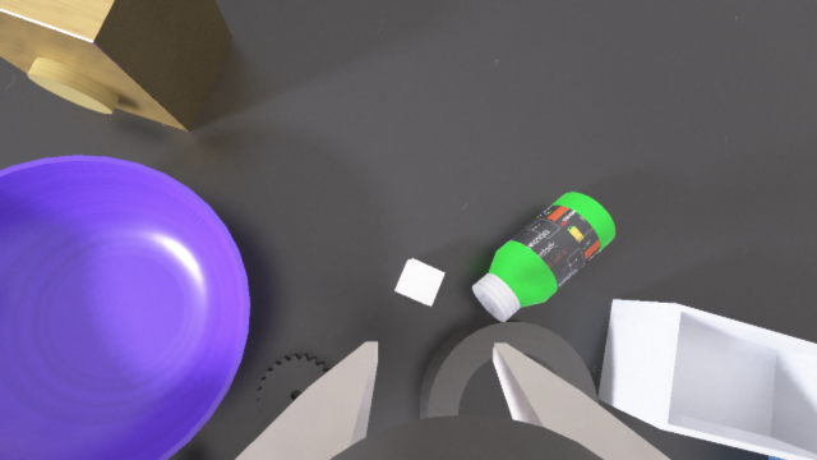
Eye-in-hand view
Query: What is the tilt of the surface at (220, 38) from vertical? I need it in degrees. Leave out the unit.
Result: 0
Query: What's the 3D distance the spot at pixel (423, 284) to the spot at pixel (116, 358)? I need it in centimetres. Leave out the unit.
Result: 18.8
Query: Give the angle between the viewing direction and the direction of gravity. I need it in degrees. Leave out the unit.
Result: 12
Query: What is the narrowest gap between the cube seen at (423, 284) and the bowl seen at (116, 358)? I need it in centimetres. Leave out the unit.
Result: 8.6
